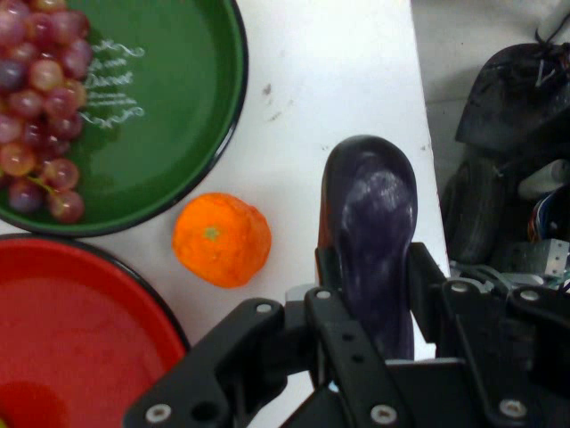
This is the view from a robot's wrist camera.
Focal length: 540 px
the purple eggplant at column 370, row 205 vs the red plate at column 79, row 329 farther: The red plate.
camera depth of the spot at pixel column 356, row 281: 19.2 centimetres.
the spot at pixel column 424, row 393 vs the green plate at column 179, row 134 closest: The spot at pixel column 424, row 393.
far object the orange at column 222, row 239 vs the spot at pixel column 256, row 109: The spot at pixel column 256, row 109.
depth at the spot at pixel column 24, row 17: 34.3 centimetres.
farther item, the spot at pixel column 62, row 382 vs the spot at pixel column 419, row 394: The spot at pixel column 62, row 382.
